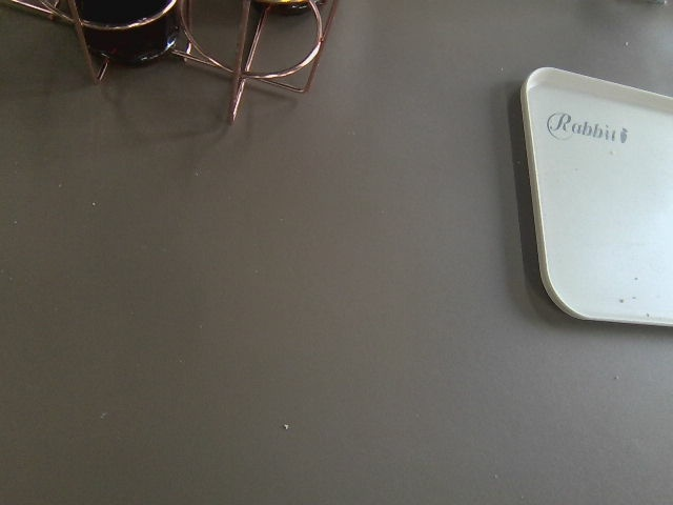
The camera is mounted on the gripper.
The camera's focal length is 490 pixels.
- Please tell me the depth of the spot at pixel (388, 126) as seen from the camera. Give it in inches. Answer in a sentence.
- Measured from the camera, the spot at pixel (388, 126) is 14.7 in away.
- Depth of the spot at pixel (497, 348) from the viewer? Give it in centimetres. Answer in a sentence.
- The spot at pixel (497, 348) lies at roughly 34.2 cm from the camera.
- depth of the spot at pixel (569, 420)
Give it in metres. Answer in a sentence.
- In this image, the depth of the spot at pixel (569, 420) is roughly 0.341 m.
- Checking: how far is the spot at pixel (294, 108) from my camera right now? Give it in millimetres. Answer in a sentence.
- The spot at pixel (294, 108) sits 355 mm from the camera.
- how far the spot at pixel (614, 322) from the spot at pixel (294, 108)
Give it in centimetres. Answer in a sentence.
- The distance separating the spot at pixel (614, 322) and the spot at pixel (294, 108) is roughly 29.2 cm.
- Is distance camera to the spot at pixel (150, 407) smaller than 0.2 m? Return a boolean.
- false
